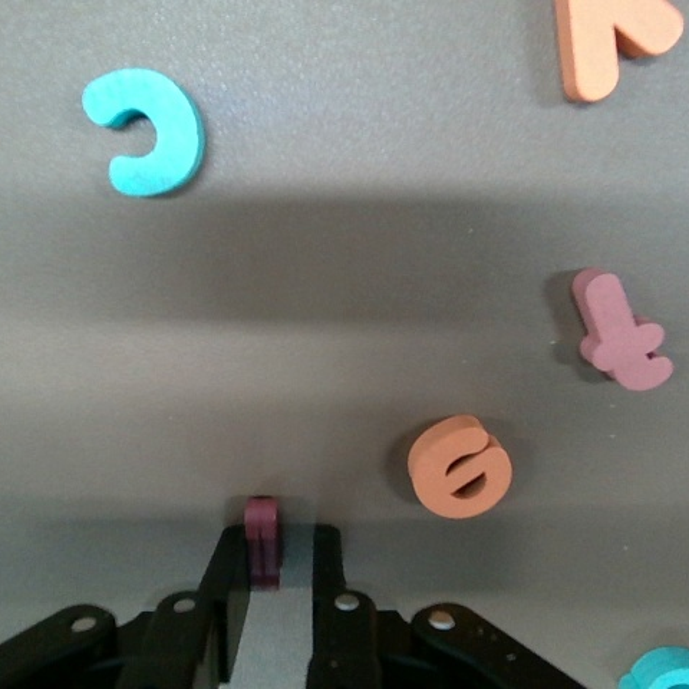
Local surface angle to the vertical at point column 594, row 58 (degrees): 89 deg
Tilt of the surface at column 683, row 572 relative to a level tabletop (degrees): 0 deg
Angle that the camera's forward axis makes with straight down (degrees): 19 deg
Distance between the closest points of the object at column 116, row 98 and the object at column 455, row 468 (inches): 3.3 inches
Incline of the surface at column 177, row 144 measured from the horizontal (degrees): 1 deg
